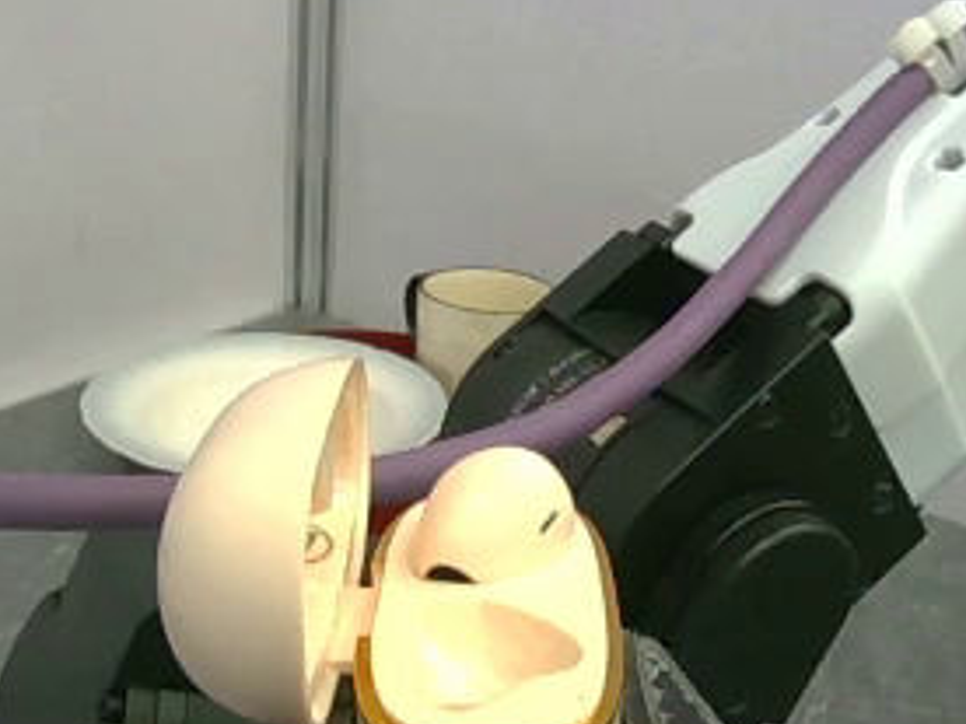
how wide the earbud is, in cm? Answer: It measures about 1.5 cm.
Out of the earbud and the mug, which is closer in? Answer: The earbud, by the look of it.
depth from camera for the beige case
I need it in cm. Answer: The beige case sits about 11.2 cm away.
How far back from the lens is the plate, in cm? Answer: Approximately 80.4 cm.
